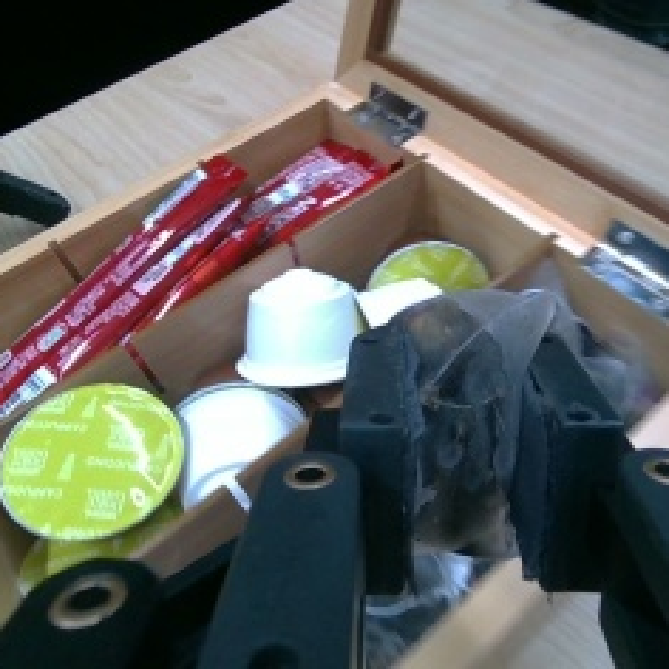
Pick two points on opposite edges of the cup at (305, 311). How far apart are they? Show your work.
Actual size ≈ 4.3 cm
Opposite edges: (291, 386), (314, 270)
Size in pixels = √((314 - 291)² + (386 - 270)²) = 118 px
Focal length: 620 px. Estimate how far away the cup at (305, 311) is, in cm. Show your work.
Depth = focal length × actual size / size in pixels = 620 × 4.3 / 118 = 22.6 cm
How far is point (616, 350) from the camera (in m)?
0.22
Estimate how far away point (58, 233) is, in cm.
24.8
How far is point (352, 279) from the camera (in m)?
0.27
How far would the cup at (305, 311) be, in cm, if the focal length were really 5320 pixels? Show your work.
Depth = focal length × actual size / size in pixels = 5320 × 4.3 / 118 = 193.9 cm
